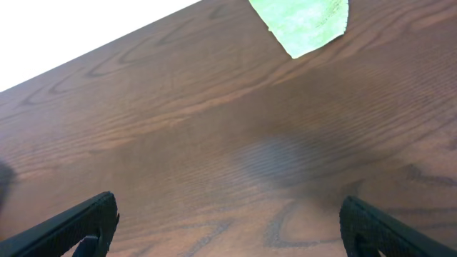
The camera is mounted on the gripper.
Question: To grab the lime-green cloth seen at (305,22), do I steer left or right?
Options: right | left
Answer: right

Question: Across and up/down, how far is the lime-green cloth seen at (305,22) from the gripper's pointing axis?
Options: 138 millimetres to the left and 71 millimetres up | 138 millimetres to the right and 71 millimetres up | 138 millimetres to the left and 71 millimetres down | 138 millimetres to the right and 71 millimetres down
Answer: 138 millimetres to the right and 71 millimetres up

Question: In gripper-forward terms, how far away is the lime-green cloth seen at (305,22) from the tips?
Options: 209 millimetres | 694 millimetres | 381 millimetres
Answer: 381 millimetres

